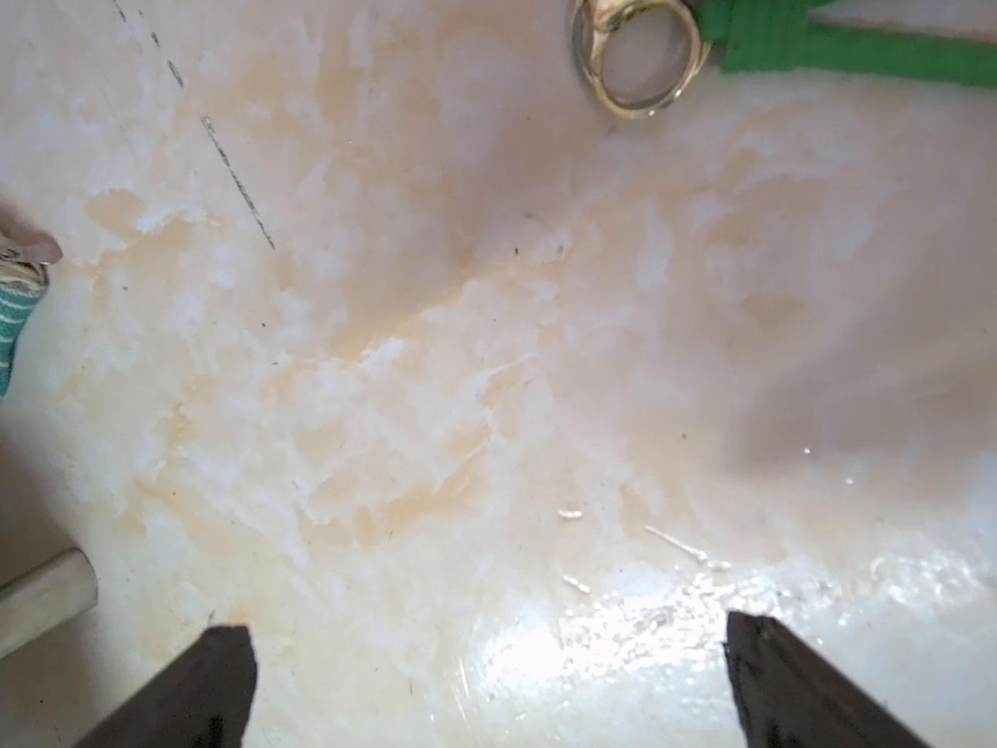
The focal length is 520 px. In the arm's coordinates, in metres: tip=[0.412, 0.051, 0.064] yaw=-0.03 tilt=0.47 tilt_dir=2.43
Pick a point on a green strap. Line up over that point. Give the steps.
Green strap: pixel (767, 31)
Going straight down, the gripper lands at: (561, 532)
Gap right in the image ≈ 0.041 m
Gap up in the image ≈ 0.109 m
Image right, in the arm's axes = (cos(yaw), sin(yaw)) = (cos(-0.03), sin(-0.03)) = (1.000, -0.030)
Image up, in the arm's axes = (-sin(yaw), cos(yaw)) = (0.030, 1.000)
Move = gap right × image right + gap up × image up = 0.041 × (1.000, -0.030) + 0.109 × (0.030, 1.000) = (0.044, 0.108) m
New position = tip + move = (0.412, 0.051) + (0.044, 0.108) = (0.456, 0.159) m
Length of the move = √(0.044² + 0.108²) = 0.117 m
Lined up to begin with (within 0.02 m)? 0.117 ≥ 0.02, so no
